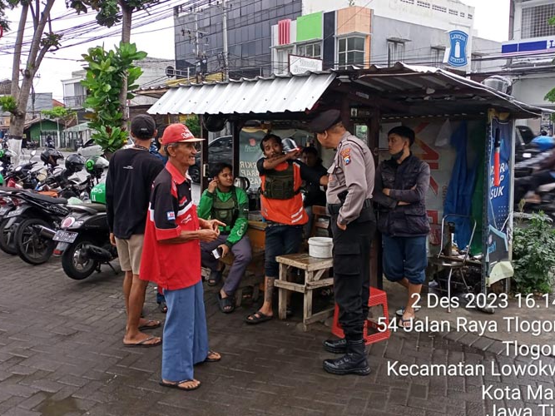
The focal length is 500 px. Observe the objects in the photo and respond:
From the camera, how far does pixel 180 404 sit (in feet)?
10.6

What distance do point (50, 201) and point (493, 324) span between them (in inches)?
227

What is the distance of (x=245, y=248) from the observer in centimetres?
492

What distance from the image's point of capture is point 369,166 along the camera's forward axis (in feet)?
12.3

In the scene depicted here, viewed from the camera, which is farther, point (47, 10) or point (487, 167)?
point (47, 10)

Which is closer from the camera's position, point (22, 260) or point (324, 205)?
point (324, 205)

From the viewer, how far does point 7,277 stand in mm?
6289

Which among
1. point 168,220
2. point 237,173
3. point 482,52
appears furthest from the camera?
point 482,52

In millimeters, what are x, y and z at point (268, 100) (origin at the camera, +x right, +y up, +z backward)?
(-75, 879, -4113)

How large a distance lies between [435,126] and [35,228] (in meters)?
5.28

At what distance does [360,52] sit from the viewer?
86.8ft

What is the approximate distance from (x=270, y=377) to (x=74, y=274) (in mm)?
3281

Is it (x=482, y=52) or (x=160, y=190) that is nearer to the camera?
(x=160, y=190)

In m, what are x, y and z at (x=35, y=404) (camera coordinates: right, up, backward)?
(-1.57, -1.28, -3.26)

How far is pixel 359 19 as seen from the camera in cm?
2576

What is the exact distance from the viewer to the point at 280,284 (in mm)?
4606

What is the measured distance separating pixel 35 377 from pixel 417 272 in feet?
10.6

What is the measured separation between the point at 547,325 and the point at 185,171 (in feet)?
11.6

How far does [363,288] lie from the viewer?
379 centimetres

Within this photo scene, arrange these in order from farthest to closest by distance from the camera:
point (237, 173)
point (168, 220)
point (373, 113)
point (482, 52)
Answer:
point (482, 52)
point (237, 173)
point (373, 113)
point (168, 220)

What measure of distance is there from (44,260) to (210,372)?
4173mm

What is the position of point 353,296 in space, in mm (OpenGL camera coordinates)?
(550, -644, -3669)

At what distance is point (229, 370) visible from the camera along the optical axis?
3.72 meters
